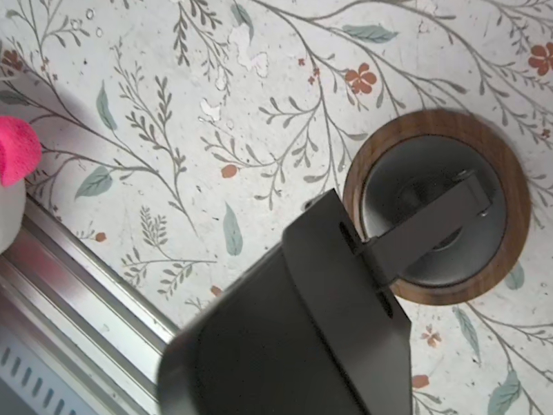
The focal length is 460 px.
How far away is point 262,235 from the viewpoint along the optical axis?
27.3 cm

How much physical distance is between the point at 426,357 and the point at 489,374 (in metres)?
0.033

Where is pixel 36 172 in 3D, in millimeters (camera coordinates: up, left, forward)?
(23, 155, 335)

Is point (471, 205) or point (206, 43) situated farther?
point (206, 43)

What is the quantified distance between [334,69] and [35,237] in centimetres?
23.6

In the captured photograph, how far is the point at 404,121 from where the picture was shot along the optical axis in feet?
0.732

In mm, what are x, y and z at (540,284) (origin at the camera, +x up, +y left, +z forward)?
(-36, -131, 213)

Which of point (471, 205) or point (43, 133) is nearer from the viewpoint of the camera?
point (471, 205)

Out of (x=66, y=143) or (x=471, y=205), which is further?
(x=66, y=143)

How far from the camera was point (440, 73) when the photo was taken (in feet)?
0.708

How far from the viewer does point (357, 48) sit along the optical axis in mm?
231

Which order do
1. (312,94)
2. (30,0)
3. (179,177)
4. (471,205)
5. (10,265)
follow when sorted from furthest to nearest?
(10,265)
(30,0)
(179,177)
(312,94)
(471,205)

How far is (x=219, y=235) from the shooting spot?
28.5 centimetres

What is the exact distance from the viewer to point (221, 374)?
0.267 feet

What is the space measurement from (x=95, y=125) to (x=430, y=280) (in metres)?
0.221

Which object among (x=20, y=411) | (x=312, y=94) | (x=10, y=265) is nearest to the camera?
(x=312, y=94)

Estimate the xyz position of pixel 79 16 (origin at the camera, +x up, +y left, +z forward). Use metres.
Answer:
(0.110, 0.116, 0.298)

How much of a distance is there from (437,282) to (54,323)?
0.266m

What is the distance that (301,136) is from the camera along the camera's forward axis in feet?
0.828

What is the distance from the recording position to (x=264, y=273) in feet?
0.371

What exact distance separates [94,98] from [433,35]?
20.8 cm

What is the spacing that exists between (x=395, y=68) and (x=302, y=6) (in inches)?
2.29

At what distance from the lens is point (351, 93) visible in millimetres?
237
